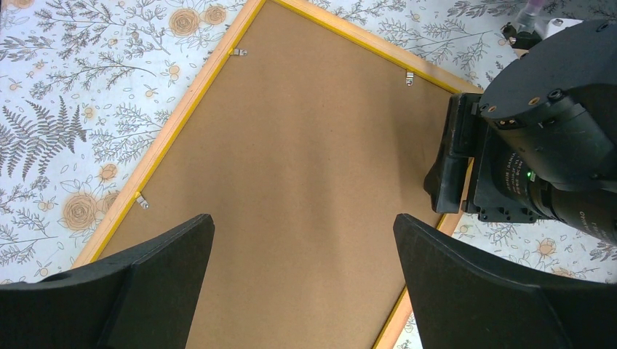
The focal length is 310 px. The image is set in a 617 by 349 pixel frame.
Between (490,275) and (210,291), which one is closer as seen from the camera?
(490,275)

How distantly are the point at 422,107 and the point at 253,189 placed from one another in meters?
0.218

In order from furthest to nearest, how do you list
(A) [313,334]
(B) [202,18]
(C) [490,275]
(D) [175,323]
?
(B) [202,18] → (A) [313,334] → (D) [175,323] → (C) [490,275]

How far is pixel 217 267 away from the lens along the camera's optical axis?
1.133ft

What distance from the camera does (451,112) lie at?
10.13 inches

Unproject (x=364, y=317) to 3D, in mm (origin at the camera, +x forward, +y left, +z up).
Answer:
(334, -59, -149)

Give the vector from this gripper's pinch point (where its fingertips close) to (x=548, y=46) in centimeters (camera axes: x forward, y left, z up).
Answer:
(2.4, -13.5, 9.2)

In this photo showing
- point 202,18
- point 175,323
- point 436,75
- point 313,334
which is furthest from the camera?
point 202,18

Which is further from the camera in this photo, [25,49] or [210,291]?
[25,49]

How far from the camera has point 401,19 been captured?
38.5 cm

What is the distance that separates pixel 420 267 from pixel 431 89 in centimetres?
30.5

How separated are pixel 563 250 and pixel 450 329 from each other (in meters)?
0.341

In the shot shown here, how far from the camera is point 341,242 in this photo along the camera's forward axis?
1.135 feet

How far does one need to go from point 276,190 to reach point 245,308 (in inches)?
5.22

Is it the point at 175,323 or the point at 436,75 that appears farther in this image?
the point at 436,75

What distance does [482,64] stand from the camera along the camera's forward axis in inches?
14.65

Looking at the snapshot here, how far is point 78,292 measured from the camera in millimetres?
61

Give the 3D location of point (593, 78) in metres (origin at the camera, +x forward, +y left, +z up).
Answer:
(0.136, -0.124, 0.044)

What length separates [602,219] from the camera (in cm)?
16.3

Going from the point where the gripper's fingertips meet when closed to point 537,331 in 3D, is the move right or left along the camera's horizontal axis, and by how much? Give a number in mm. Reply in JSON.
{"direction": "right", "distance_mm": 45}

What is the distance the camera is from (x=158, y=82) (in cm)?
38.4

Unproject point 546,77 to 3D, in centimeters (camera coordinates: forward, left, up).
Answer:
(16.0, -12.2, 5.2)

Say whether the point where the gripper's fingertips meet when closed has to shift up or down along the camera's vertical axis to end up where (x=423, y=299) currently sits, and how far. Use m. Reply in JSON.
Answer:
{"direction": "down", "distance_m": 0.026}

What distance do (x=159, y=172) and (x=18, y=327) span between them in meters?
0.340

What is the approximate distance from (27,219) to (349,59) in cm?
42.7

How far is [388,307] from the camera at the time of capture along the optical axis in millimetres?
335

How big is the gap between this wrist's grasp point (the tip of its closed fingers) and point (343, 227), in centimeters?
20.6
